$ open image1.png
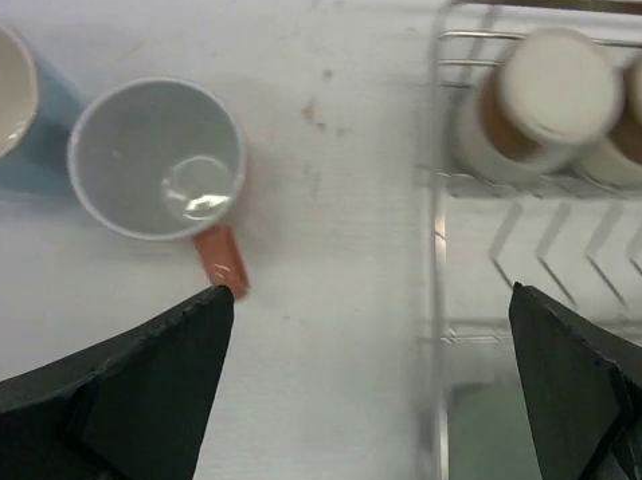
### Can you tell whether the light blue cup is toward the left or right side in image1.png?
left

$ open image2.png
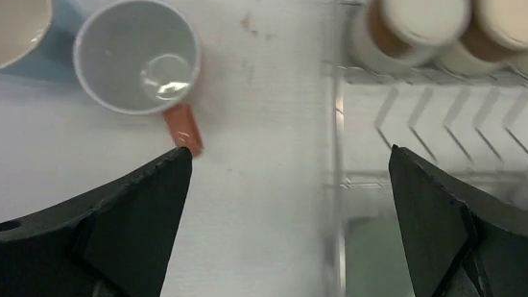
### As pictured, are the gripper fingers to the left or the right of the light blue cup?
right

